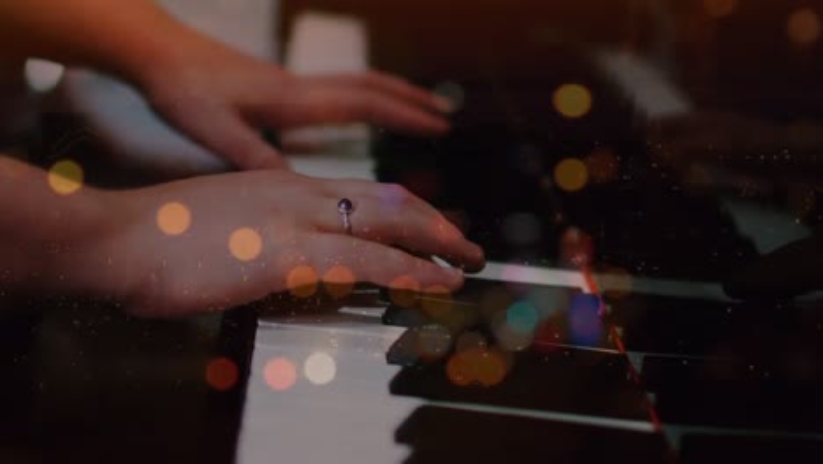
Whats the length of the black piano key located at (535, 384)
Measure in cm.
9.0
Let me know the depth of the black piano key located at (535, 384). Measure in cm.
53.1
